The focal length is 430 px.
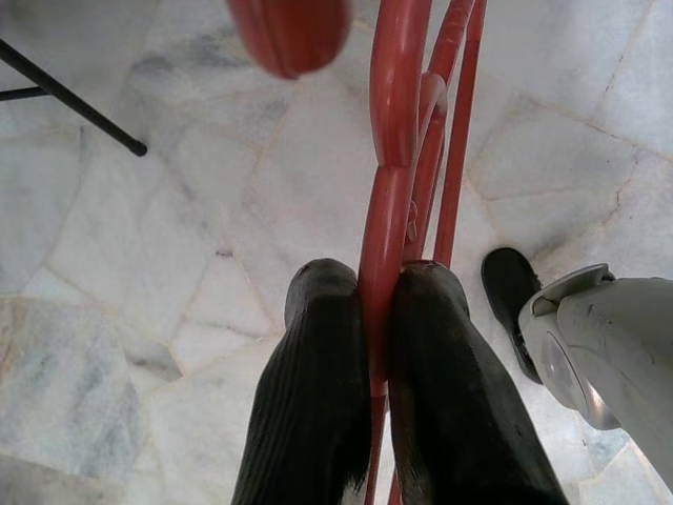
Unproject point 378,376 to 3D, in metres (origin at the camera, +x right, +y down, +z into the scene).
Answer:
(0.007, 0.023, 0.081)

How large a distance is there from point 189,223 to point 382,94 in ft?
2.388

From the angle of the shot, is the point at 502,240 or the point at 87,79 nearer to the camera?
the point at 502,240

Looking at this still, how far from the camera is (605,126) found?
58.8 centimetres

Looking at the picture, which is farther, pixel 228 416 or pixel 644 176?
pixel 228 416

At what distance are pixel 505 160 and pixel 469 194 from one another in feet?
0.225

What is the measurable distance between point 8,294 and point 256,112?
0.649 m

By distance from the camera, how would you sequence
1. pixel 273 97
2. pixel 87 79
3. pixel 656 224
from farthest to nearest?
1. pixel 87 79
2. pixel 273 97
3. pixel 656 224

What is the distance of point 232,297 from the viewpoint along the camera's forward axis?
2.379 feet

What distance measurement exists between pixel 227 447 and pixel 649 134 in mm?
808

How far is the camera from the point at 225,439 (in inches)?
29.20

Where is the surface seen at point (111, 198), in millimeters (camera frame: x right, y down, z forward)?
(-428, -102, 796)

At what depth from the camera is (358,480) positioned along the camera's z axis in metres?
0.059

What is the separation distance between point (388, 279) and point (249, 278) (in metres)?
0.657

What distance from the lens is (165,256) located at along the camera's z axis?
2.498 ft

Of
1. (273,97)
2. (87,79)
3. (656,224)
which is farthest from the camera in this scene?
(87,79)

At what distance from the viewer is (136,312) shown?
78.4 cm

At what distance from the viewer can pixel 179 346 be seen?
0.760m

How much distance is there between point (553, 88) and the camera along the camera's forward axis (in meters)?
0.602

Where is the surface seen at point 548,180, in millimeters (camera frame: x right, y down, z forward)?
(293, -102, 604)

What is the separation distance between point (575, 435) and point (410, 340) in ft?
2.215

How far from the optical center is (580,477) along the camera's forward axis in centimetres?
60.9
